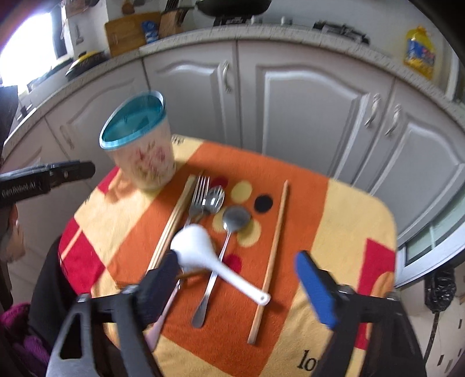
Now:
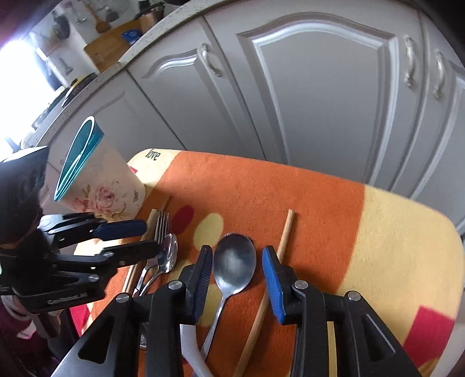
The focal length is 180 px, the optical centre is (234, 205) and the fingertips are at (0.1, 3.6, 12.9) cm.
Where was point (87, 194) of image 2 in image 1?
[149, 150]
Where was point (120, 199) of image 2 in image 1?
[166, 164]
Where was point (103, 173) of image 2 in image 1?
[165, 139]
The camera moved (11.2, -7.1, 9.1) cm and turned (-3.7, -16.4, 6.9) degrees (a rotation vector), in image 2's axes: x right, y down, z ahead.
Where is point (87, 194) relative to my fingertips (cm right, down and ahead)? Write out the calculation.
Match in image 1: (149, 150)
Lens distortion: too large to triangulate
Depth by eye ≈ 16.1 cm
Right of the camera ≈ -17.5 cm
Down from the camera ≈ -1.3 cm
From the fingertips = (right, down, depth) - fingertips = (-17.5, -1.3, 16.1) - (0.1, 3.6, 12.9) = (-17.6, -4.9, 3.2) cm
Is that point where the fingertips would close? no
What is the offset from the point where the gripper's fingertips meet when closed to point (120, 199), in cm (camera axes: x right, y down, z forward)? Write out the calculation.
Match in image 1: (166, 164)
Lens distortion: too large to triangulate
Depth by eye ≈ 20.4 cm
Right of the camera ≈ -15.2 cm
Down from the camera ≈ -0.8 cm
From the fingertips = (right, down, depth) - fingertips = (-15.2, -0.8, 20.4) - (0.1, 3.6, 12.9) = (-15.3, -4.4, 7.5) cm
Is that point where the fingertips would close? no
